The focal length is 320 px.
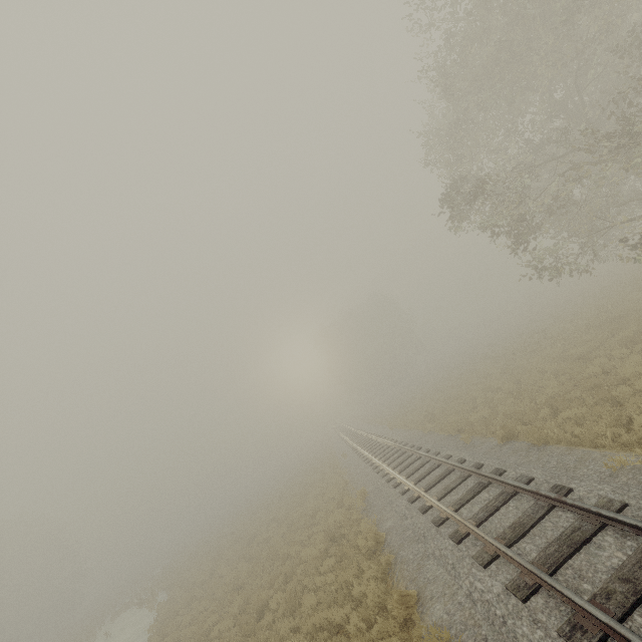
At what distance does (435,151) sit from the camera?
786 inches

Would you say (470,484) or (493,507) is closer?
(493,507)

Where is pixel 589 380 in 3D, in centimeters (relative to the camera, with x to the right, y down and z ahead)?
(923, 205, 1104)

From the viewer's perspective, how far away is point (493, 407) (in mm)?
16031

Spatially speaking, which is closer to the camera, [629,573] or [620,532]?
[629,573]

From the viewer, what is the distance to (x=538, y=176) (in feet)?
51.5

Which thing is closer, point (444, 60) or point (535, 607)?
point (535, 607)

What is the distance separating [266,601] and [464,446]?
377 inches

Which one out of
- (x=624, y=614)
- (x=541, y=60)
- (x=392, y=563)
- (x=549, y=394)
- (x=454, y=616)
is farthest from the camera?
(x=541, y=60)

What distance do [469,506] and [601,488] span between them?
3211 mm

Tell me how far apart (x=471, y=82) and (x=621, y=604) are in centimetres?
1781

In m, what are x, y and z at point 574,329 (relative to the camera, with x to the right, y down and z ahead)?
(14.82, 0.50, 18.78)

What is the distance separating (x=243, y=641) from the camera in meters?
10.9

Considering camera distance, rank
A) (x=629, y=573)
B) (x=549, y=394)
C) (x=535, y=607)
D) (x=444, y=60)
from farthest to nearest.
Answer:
1. (x=444, y=60)
2. (x=549, y=394)
3. (x=535, y=607)
4. (x=629, y=573)

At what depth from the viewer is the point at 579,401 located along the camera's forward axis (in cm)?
1021
